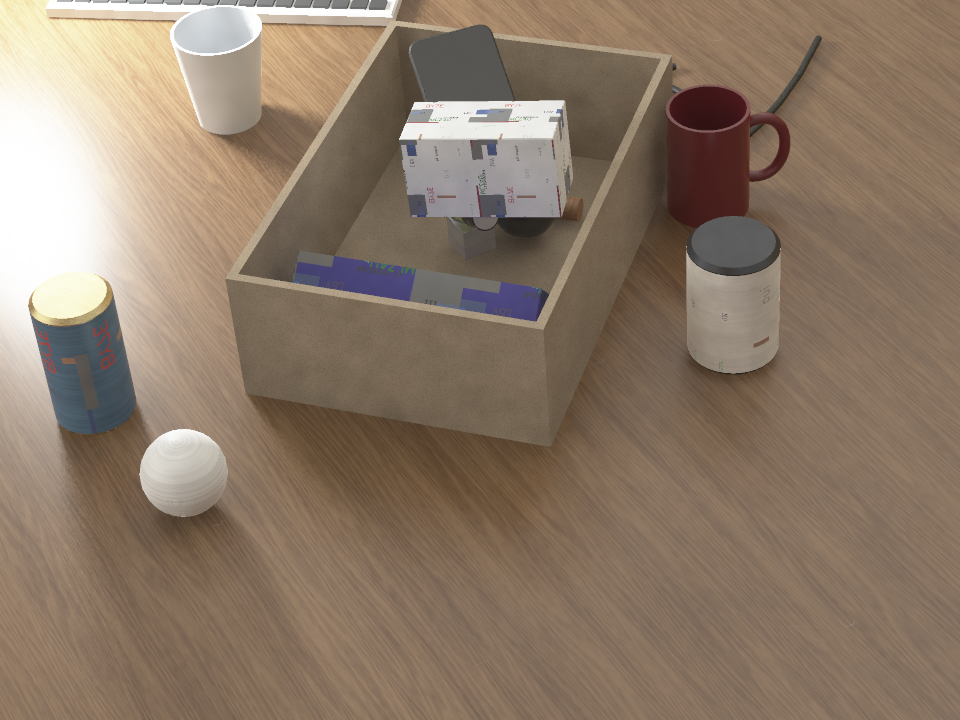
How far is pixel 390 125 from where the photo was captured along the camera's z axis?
2083 millimetres

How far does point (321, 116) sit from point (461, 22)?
0.20 meters

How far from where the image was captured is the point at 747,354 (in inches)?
72.13

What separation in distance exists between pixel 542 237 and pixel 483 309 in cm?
20.9

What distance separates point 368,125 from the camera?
6.651 ft

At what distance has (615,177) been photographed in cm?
186.3

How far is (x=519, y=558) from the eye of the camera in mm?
1710

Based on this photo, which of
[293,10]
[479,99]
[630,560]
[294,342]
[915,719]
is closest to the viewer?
[915,719]

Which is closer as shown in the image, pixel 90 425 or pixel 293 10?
pixel 90 425

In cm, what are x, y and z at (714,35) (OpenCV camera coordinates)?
(22.7, -31.4, 222.6)

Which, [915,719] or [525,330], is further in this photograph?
[525,330]

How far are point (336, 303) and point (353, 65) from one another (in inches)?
20.31

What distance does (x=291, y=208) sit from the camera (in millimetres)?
1883

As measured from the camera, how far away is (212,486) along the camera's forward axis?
1.74 m

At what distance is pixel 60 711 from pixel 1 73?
84.4 cm

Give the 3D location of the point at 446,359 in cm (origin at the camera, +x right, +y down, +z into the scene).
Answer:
(-2.6, 0.0, 177.4)

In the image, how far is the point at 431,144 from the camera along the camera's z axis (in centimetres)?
185.2
